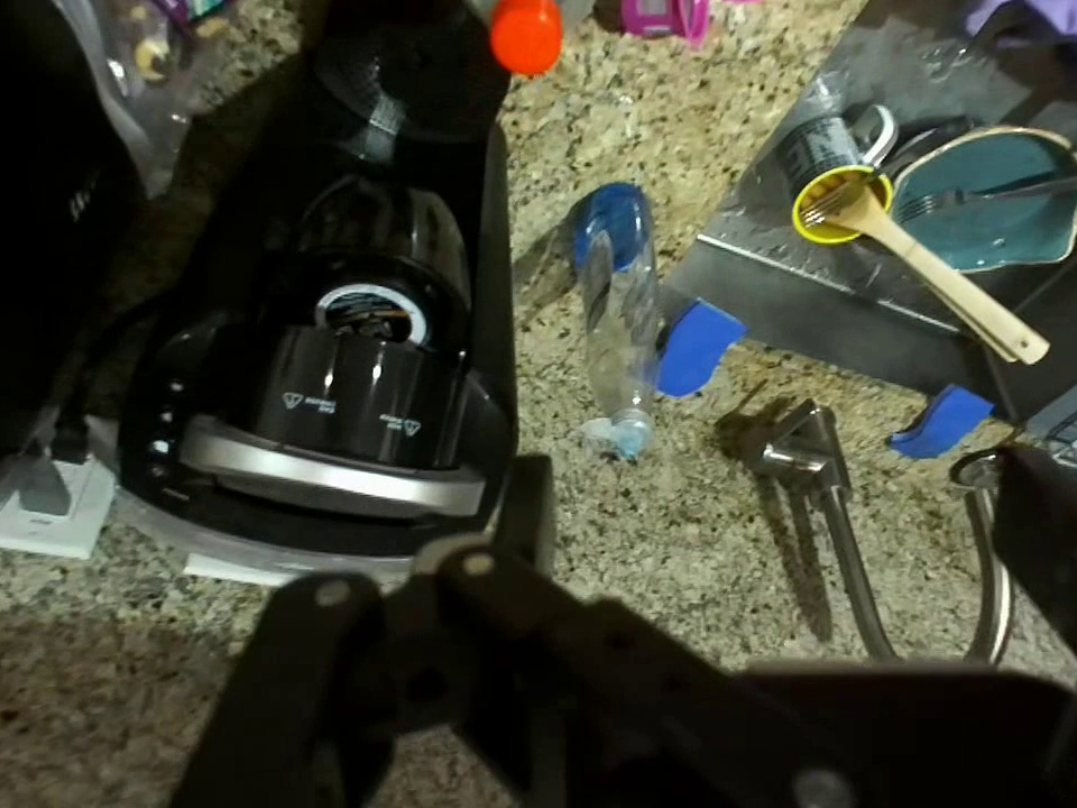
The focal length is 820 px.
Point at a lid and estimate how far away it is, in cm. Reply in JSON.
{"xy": [537, 52], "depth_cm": 34.2}
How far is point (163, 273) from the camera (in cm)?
70.4
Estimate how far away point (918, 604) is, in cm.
97.8
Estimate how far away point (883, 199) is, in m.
0.82
